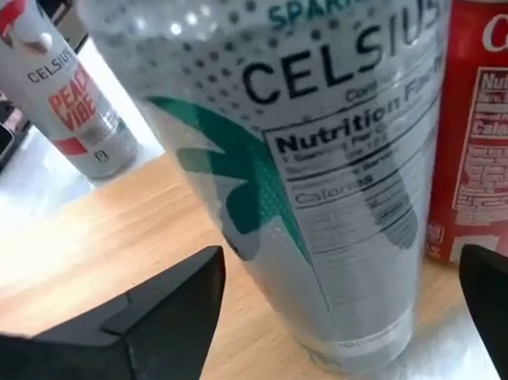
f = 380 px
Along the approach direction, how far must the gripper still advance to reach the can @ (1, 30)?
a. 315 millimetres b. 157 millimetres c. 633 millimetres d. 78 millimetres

b. 157 millimetres

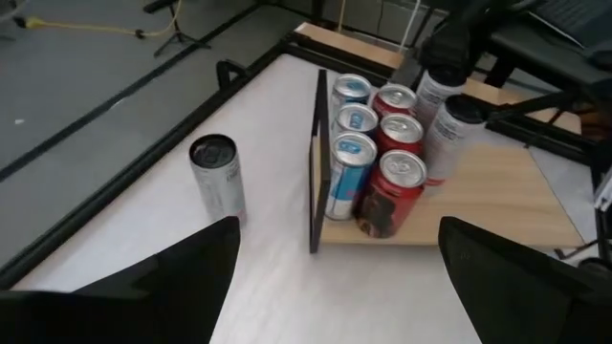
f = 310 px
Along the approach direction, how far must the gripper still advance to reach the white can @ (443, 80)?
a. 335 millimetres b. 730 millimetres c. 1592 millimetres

a. 335 millimetres

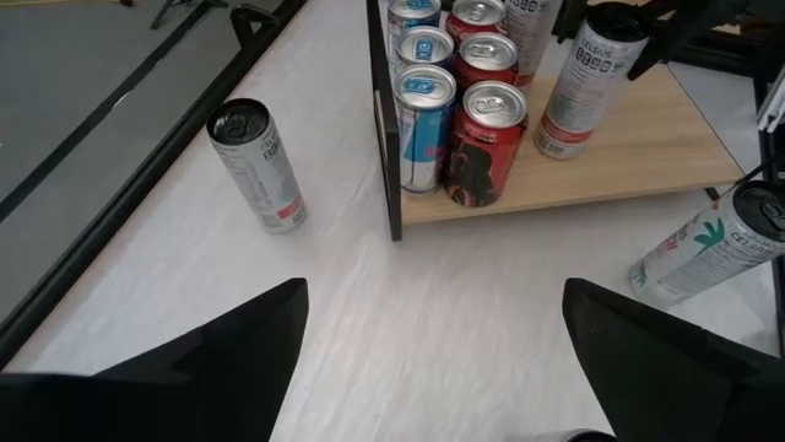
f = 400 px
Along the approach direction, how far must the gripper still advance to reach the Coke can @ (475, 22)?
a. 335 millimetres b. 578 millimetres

a. 335 millimetres

